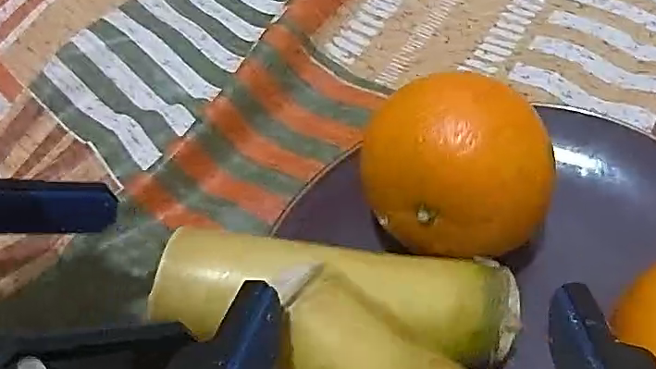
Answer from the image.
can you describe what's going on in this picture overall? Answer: a dark plate sits on a patterned cloth with striped bands of orange, green and white. there's a whole orange on it, part of another round orange thing at the right edge, and a couple of pale yellow-green cylindrical pieces in front. dark gripper parts poke in from the left and the bottom.
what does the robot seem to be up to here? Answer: probably picking up or placing food at a plate
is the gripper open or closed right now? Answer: it looks open, with its dark fingers spread apart.
What distance is the dark purple plate @ column 650, row 192 from the camera at? No need to be exact. Answer: 8 inches.
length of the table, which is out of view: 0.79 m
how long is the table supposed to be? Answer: the table is given as 0.79 m long.
